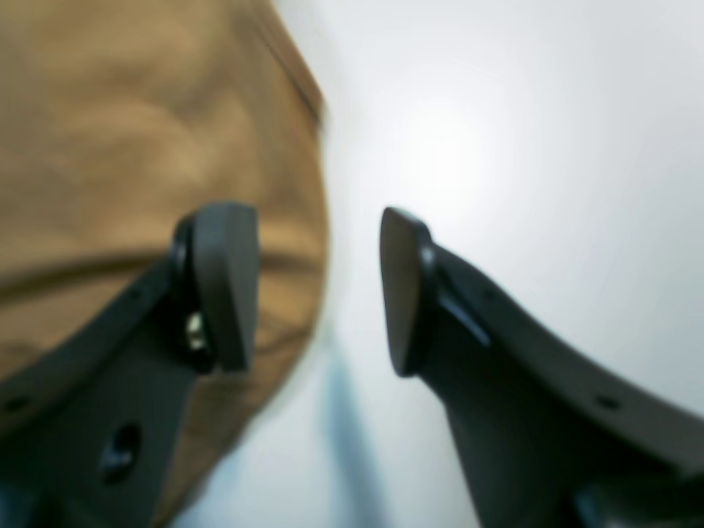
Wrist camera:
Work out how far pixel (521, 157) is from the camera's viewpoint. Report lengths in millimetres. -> 172 mm.
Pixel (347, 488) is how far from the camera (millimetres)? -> 158 mm.
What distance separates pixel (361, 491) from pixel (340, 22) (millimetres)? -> 202 mm.
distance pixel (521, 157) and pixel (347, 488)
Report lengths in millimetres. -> 151 mm.
